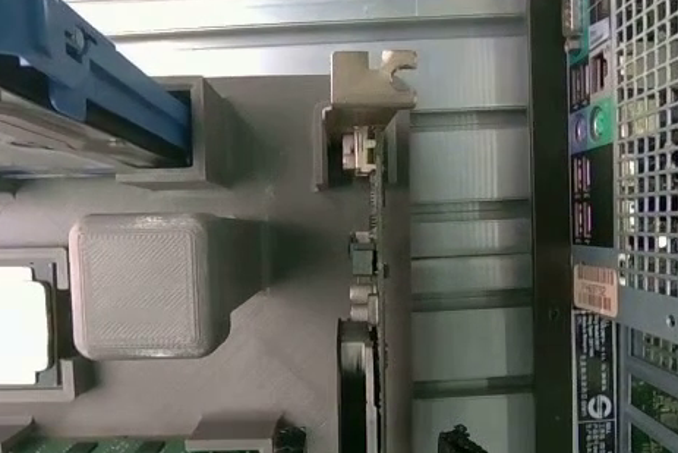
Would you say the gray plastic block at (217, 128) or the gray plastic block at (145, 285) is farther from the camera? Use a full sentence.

Looking at the gray plastic block at (217, 128) and the gray plastic block at (145, 285), the one further back is the gray plastic block at (217, 128).

